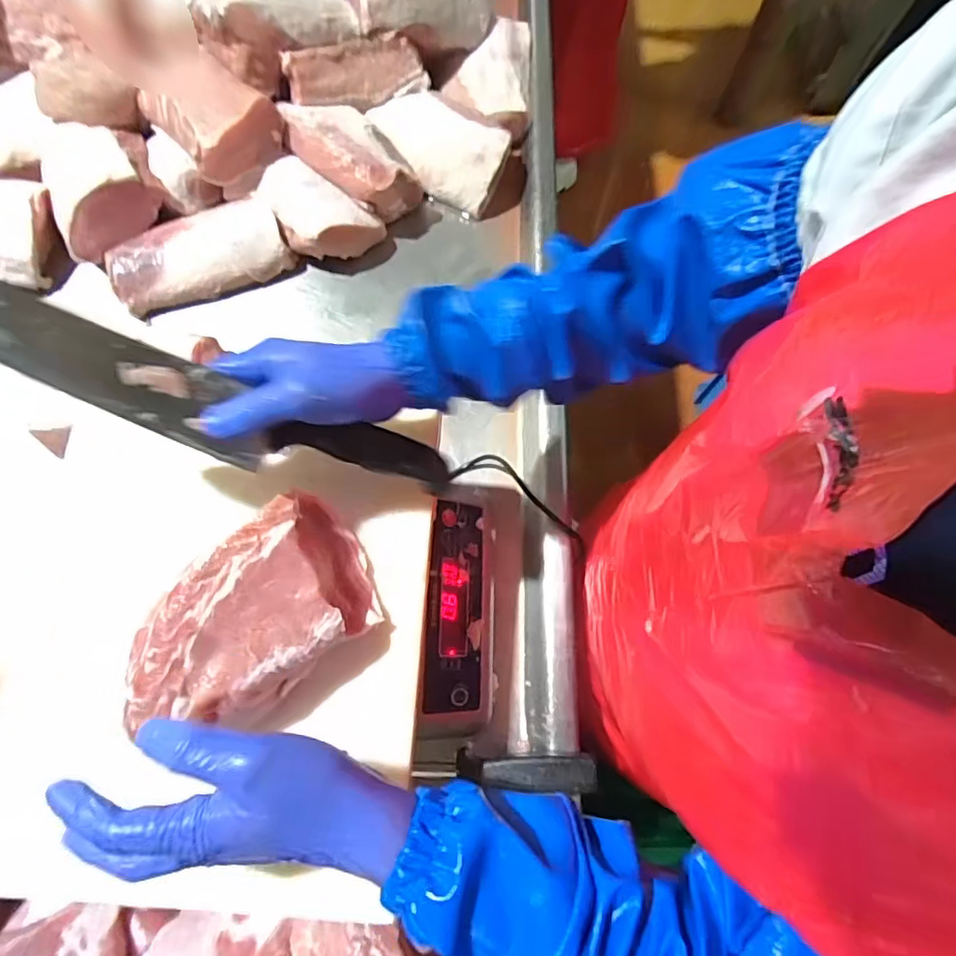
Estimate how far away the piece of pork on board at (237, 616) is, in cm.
36.8
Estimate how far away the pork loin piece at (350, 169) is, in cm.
66.9
